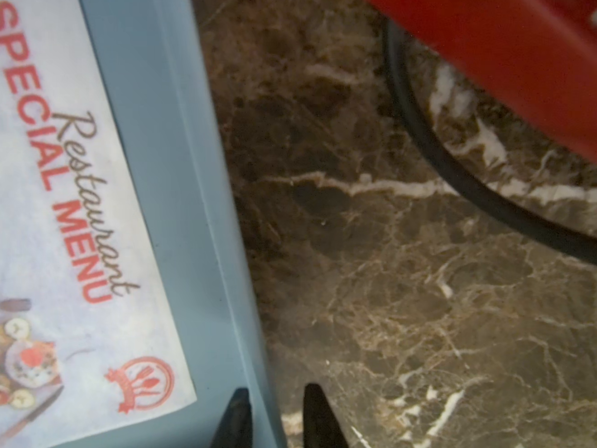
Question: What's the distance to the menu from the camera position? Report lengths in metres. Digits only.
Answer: 0.100

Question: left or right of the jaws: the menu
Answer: left

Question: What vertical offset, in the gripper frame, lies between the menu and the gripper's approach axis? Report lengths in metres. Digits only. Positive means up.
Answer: +0.011

